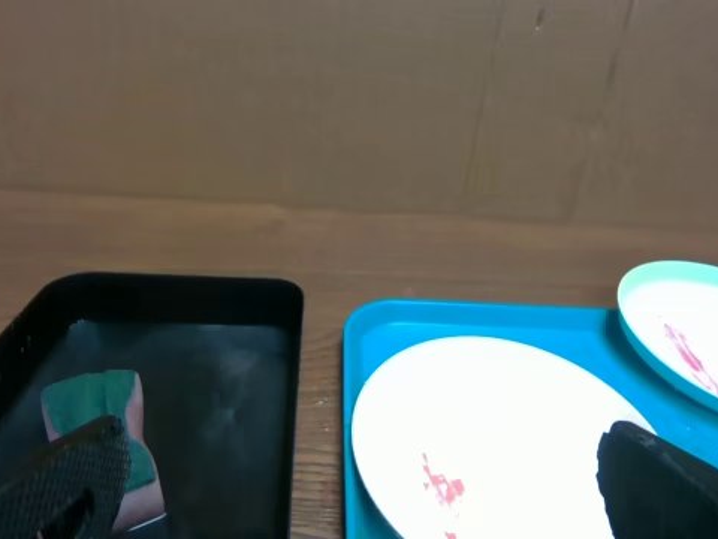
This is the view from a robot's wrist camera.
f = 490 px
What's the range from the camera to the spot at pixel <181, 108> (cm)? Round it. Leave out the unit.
56

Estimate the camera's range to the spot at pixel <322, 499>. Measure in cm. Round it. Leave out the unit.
26

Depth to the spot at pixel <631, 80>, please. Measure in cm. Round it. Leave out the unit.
56

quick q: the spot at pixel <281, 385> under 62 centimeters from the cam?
Yes.

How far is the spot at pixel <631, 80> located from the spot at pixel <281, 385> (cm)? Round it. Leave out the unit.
53

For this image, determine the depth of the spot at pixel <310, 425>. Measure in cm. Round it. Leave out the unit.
31

